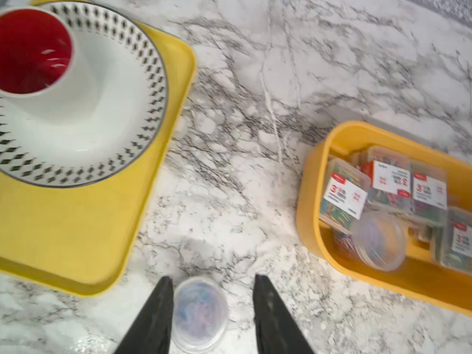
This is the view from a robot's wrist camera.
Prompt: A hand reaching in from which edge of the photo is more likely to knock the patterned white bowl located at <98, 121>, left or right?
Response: left

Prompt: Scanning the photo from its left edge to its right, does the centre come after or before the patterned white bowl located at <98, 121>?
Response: after

